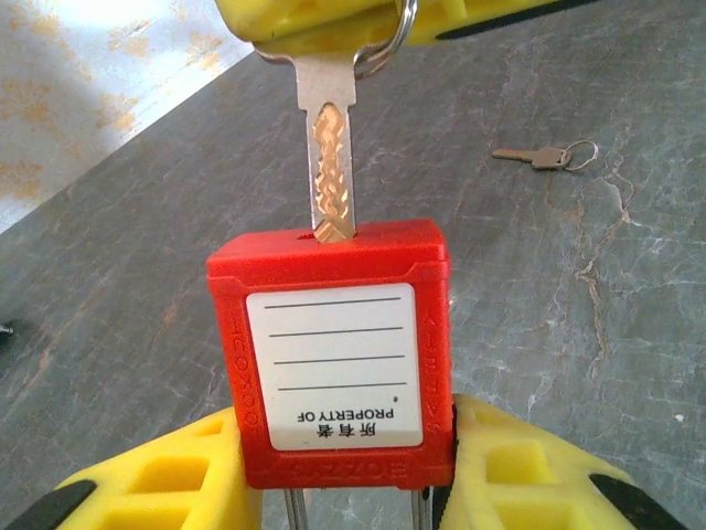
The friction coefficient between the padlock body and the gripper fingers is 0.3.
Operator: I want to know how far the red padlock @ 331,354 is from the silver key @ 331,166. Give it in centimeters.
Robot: 3.2 centimeters.
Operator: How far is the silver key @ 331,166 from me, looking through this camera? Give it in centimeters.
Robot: 7.4 centimeters.
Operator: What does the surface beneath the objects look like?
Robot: It is a dark grey, stone-like surface with lighter veins.
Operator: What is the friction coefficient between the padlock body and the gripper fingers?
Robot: 0.3
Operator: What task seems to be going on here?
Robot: Putting a key into a padlock, or taking it out
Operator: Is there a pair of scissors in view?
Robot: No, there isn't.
